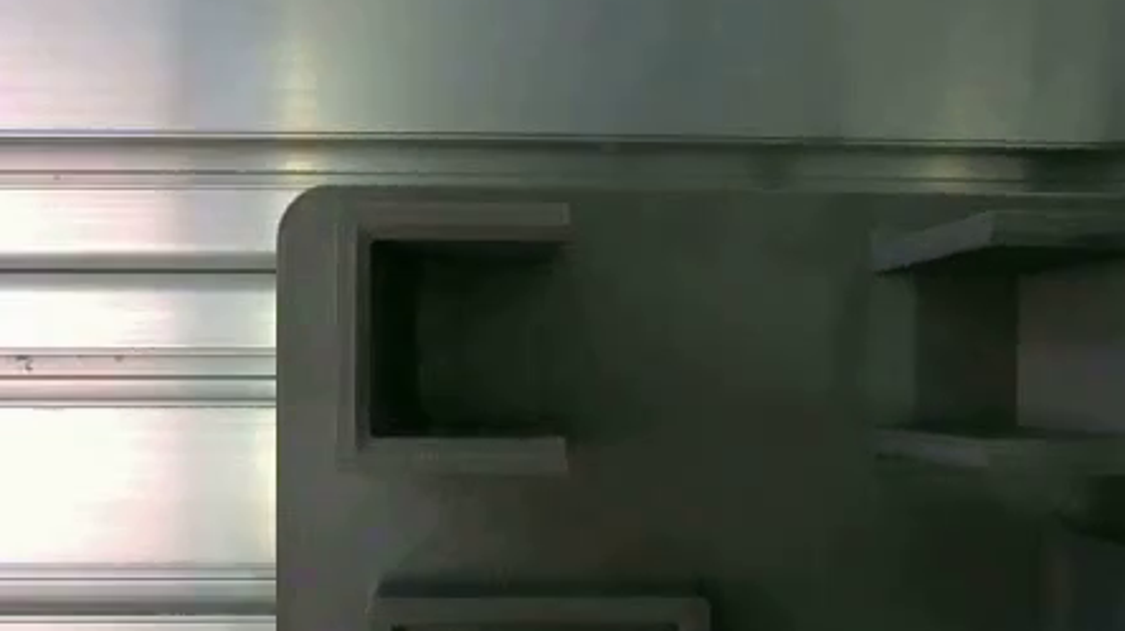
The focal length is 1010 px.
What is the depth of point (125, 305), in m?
0.184
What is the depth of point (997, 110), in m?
0.187
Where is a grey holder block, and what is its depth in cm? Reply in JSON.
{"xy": [1055, 320], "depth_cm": 17.0}
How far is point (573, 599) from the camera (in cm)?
17.1
